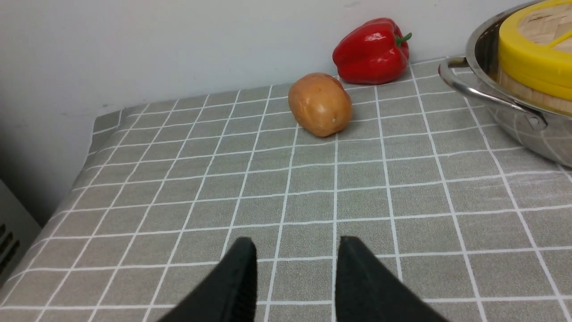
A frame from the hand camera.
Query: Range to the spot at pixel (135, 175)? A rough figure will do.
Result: 45 cm.
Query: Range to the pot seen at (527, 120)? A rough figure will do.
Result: 31 cm.
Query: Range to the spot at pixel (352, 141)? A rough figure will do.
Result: 42 cm.
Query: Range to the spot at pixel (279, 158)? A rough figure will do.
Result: 42 cm.
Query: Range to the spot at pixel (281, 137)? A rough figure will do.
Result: 45 cm.
